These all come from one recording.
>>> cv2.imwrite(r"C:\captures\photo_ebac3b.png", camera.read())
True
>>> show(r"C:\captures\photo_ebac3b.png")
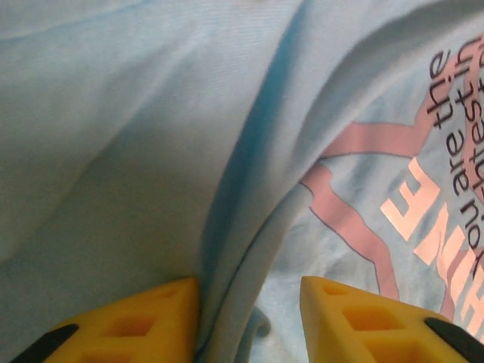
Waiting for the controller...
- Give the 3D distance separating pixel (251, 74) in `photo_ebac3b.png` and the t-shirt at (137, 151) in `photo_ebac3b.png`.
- approximately 45 mm
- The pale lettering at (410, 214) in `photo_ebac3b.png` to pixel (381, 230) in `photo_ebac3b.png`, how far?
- approximately 20 mm
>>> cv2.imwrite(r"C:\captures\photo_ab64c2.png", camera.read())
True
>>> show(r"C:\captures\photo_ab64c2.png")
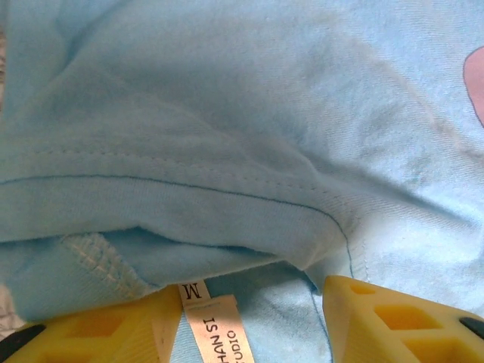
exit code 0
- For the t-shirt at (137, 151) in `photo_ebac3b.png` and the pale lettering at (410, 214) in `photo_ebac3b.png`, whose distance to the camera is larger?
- the pale lettering
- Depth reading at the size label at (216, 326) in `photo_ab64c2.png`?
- approximately 103 mm
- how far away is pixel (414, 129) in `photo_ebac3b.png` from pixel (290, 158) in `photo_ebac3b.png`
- approximately 72 mm
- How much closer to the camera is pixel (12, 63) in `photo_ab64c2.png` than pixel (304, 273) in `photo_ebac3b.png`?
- 23 mm
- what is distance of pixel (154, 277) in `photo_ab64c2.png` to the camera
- approximately 78 mm
